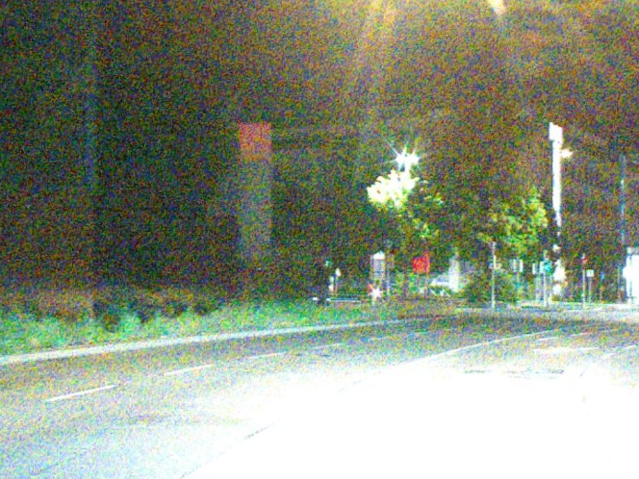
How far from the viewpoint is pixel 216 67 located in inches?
2358

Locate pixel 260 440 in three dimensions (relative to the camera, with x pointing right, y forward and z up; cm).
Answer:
(-58, 1536, -189)

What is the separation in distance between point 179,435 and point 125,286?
1752 inches

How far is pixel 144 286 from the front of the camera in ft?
194

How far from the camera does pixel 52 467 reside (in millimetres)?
12867

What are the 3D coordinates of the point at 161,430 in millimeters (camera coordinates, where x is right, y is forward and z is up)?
(-1656, 16269, -1907)

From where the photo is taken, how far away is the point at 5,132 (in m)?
39.4

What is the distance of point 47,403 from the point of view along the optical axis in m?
19.1

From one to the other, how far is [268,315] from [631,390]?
2442cm

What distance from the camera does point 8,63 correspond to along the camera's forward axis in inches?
1468

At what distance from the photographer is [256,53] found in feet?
197

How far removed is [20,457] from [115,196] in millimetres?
42412

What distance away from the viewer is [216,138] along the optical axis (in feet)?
191

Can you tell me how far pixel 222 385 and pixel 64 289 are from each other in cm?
2596

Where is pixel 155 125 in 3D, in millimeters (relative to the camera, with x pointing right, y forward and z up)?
(-6087, 58063, 4021)

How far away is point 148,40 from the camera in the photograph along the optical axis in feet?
191

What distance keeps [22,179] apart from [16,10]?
10928 mm
